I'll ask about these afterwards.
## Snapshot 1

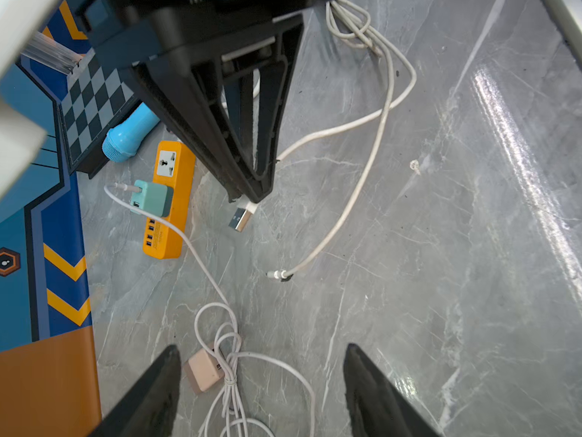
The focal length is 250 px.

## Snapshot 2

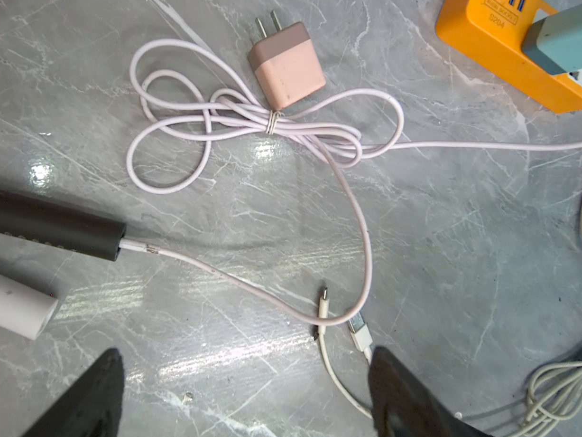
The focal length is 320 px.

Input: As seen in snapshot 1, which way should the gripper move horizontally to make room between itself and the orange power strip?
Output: right
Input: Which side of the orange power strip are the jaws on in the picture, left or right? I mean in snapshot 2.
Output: left
